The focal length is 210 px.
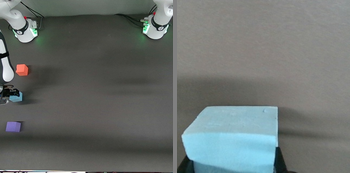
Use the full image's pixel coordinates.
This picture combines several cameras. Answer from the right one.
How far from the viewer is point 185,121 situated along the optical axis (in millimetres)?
202

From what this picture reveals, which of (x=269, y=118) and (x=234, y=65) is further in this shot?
(x=234, y=65)

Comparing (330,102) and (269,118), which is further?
(330,102)

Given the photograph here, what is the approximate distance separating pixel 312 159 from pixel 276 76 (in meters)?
0.09

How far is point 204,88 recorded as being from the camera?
195 millimetres

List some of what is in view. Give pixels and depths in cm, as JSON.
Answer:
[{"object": "block", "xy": [232, 159], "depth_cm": 12.4}]

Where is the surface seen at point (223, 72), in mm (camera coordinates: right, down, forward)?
(-37, -13, 192)

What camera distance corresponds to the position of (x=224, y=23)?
0.18 metres

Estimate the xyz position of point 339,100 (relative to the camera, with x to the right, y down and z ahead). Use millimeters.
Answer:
(68, 12, 195)

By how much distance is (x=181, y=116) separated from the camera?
7.91 inches

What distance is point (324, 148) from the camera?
0.20m

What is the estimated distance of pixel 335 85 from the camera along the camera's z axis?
0.19m

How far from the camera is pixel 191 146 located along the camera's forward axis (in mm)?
122

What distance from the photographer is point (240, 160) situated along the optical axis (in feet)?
0.41

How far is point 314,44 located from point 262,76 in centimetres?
5.3

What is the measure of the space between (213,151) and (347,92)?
0.13 meters

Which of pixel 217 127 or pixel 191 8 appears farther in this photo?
pixel 191 8

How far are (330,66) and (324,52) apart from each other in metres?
0.01
